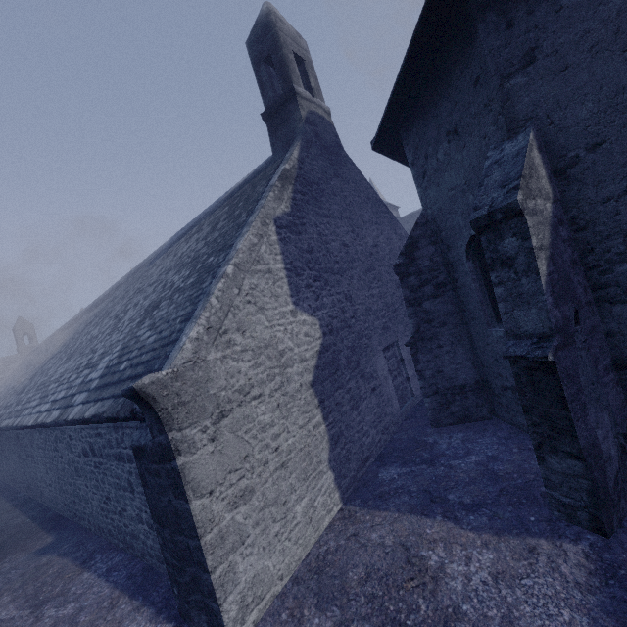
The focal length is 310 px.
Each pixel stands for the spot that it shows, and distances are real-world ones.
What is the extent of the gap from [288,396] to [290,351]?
80cm

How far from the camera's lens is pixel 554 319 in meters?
3.80

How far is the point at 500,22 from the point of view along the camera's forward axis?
14.3ft

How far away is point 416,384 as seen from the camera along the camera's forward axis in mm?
9945

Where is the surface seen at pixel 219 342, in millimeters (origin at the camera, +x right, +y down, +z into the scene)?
(-1332, 412, 4465)

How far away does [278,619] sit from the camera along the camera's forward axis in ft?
12.7

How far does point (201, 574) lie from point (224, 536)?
1.52ft

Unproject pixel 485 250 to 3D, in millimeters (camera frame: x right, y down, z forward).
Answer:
(2369, -871, 4320)

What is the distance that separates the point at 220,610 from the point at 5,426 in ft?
43.5

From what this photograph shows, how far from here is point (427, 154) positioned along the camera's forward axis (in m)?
6.82

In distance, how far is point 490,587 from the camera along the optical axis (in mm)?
3479

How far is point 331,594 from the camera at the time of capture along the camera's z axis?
3988mm

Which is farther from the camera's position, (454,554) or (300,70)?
(300,70)

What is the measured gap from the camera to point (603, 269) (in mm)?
4137

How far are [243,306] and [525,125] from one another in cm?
482

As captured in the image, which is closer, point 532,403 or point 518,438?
point 532,403

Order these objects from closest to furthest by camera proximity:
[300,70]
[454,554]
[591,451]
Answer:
[591,451] → [454,554] → [300,70]

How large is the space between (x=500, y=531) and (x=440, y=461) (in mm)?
2016

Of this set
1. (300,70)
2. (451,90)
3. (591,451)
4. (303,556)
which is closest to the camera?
(591,451)

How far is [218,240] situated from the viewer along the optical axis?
778 centimetres

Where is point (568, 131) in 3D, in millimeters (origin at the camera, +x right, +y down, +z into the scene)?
(3352, -2387, 4117)

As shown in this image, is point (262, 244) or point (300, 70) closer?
point (262, 244)

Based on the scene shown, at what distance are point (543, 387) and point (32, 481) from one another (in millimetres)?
15747
